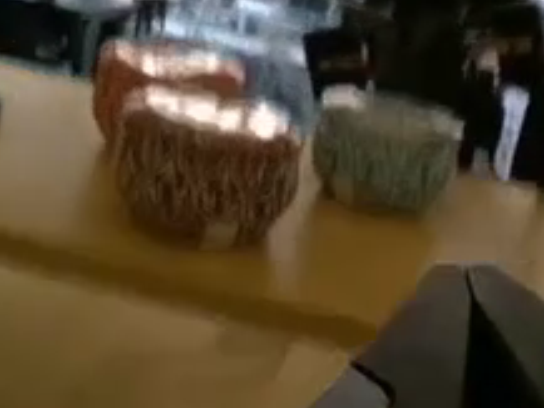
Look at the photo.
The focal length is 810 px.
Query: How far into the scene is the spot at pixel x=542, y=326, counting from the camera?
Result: 8.2 cm
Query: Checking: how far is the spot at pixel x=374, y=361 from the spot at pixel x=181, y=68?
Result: 27.6 cm
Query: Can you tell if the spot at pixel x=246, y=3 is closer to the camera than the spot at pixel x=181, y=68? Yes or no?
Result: No
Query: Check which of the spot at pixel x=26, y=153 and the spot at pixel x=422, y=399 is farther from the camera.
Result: The spot at pixel x=26, y=153
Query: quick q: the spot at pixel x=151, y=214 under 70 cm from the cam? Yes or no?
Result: Yes
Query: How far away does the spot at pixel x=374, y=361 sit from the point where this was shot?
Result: 7.6 cm
